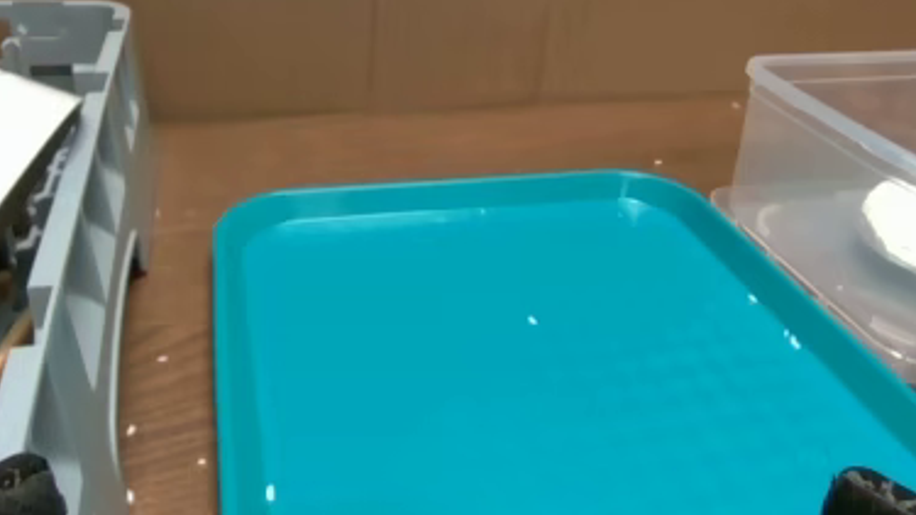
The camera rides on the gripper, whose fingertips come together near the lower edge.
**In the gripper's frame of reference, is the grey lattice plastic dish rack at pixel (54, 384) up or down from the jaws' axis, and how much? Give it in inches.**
It's 2.7 inches down in the gripper's frame.

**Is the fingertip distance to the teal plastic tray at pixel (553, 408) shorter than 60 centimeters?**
Yes.

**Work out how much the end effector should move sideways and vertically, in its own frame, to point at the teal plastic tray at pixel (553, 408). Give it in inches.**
Go 1.9 inches right and 6.2 inches down.

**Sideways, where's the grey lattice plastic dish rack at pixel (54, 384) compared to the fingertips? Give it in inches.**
From here, 4.4 inches left.

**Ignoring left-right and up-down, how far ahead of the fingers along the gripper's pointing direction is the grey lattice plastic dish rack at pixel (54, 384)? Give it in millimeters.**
111 millimeters along the approach axis.

